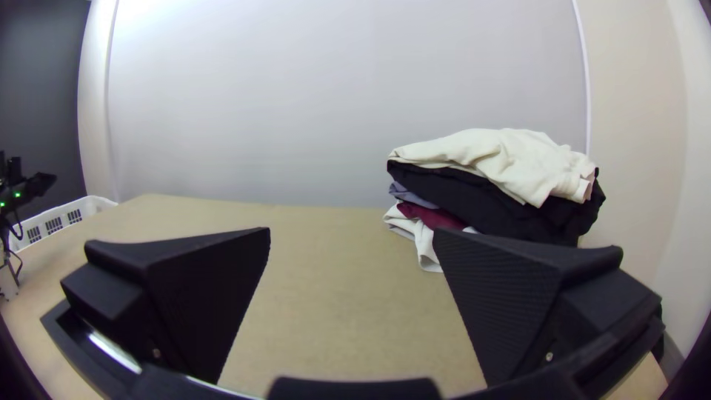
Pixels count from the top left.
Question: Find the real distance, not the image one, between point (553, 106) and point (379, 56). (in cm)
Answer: 50

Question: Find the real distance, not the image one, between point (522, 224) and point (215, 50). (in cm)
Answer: 85

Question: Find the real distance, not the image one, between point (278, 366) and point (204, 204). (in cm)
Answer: 58

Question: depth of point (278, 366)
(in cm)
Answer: 17

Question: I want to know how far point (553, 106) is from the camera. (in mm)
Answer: 530

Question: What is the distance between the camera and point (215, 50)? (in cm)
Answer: 64

